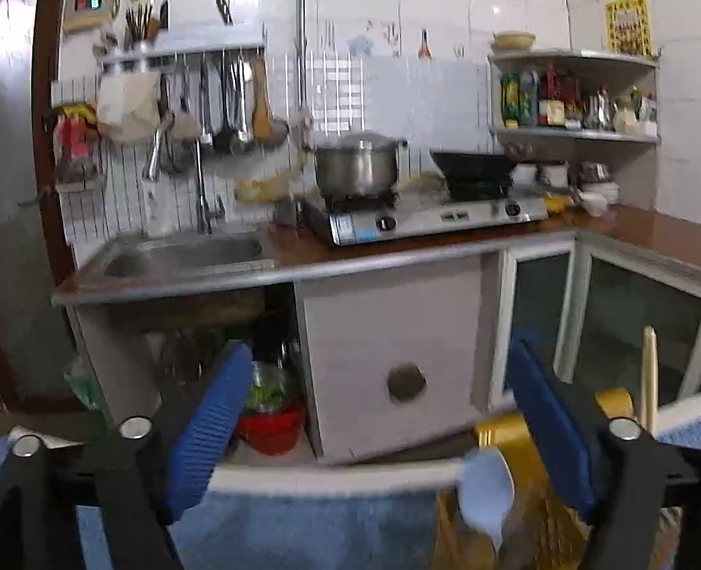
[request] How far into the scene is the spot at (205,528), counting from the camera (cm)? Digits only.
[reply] 31.0
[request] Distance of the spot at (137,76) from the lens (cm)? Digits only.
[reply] 105.2
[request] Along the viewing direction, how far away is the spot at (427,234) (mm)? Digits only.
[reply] 1109
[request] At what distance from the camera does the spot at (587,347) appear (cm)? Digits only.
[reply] 122.7
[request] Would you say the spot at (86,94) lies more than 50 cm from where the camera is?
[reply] yes
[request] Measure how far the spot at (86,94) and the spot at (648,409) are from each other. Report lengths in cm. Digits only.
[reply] 161.8
